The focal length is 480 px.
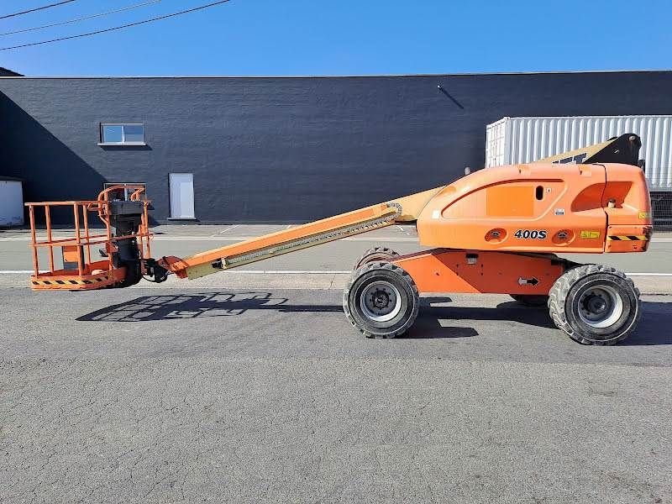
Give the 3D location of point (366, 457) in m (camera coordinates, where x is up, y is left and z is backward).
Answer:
(-1.36, -0.20, -3.16)

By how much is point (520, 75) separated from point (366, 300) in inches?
841

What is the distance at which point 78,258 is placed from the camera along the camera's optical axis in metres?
6.54

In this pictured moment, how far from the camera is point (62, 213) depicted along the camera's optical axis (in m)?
25.6

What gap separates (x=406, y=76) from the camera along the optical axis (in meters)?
23.7

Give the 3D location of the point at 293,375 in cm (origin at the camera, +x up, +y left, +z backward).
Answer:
(-118, 41, -455)

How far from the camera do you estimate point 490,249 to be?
5648mm

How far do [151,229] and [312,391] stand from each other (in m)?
21.4

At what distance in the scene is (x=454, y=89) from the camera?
77.6 ft

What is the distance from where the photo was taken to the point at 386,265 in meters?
5.84

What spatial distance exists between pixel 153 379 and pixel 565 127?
20.0 metres

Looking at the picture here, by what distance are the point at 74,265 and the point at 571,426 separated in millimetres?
6472

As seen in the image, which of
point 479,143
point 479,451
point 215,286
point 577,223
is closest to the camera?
point 479,451

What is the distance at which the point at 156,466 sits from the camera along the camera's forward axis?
10.00ft

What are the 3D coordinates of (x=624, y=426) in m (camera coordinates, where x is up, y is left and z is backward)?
(-1.30, -2.15, -3.55)

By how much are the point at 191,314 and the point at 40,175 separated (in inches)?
899

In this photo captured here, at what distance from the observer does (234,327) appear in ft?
20.5

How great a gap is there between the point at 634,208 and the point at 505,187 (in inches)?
57.9

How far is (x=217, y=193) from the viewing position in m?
24.7

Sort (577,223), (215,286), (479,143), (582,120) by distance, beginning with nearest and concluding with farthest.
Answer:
(577,223) → (215,286) → (582,120) → (479,143)

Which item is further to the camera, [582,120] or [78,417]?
[582,120]

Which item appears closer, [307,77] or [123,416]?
[123,416]

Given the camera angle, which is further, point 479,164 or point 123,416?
point 479,164
